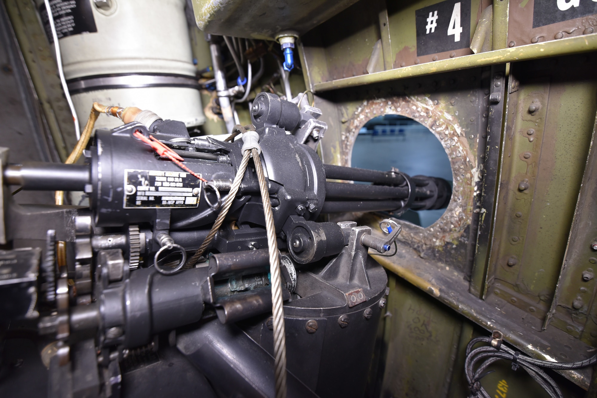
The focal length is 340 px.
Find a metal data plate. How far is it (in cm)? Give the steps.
Location: (160, 189)
Edges: (124, 188), (201, 190)
Apparent span = √((201 − 124)² + (190 − 188)²) = 77 px
Physical span ≈ 9.5 cm
Distance = focal length × physical span / apparent span = 340 × 9.5 / 77 = 41.9 cm
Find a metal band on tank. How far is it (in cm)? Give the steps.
Location: (130, 81)
Edges: (67, 83), (195, 79)
Apparent span = √((195 − 67)² + (83 − 79)²) = 128 px
Physical span ≈ 28.5 cm
Distance = focal length × physical span / apparent span = 340 × 28.5 / 128 = 75.7 cm
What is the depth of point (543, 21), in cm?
53.3
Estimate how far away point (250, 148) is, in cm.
45.9
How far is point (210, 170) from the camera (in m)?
0.457
